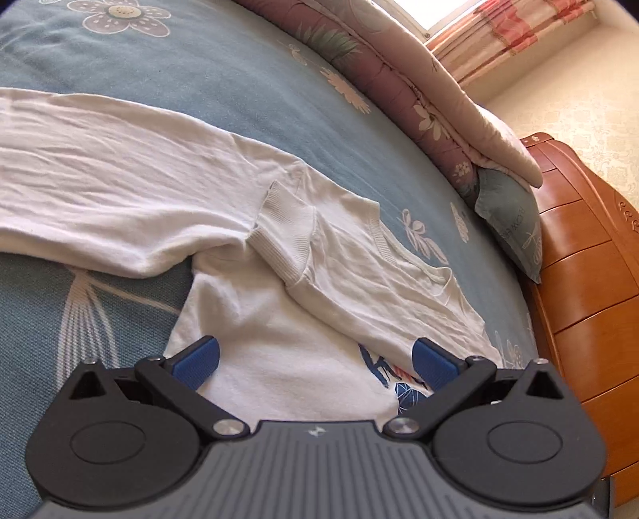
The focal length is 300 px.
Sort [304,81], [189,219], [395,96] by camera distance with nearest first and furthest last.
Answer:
[189,219], [304,81], [395,96]

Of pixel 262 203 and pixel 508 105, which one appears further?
pixel 508 105

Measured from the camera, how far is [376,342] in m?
0.225

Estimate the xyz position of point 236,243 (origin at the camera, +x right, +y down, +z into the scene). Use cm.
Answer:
(-4.6, -1.5, 17.0)

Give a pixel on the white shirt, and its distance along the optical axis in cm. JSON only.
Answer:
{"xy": [280, 351], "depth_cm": 17.0}

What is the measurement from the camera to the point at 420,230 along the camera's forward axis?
1.394 feet

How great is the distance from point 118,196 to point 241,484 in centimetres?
16.4

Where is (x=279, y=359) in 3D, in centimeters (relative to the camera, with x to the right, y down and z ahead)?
(-2.1, 5.2, 16.8)

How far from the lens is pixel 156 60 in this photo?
21.5 cm

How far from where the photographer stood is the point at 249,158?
0.773ft

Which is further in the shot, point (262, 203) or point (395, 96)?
point (395, 96)

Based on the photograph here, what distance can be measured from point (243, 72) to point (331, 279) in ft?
0.955

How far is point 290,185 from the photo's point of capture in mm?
255

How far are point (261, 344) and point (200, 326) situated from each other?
0.038 m

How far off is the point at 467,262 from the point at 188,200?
522mm

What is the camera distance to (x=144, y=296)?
133 millimetres

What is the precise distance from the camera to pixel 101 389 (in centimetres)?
6.8

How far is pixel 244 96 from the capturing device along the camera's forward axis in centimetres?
28.2
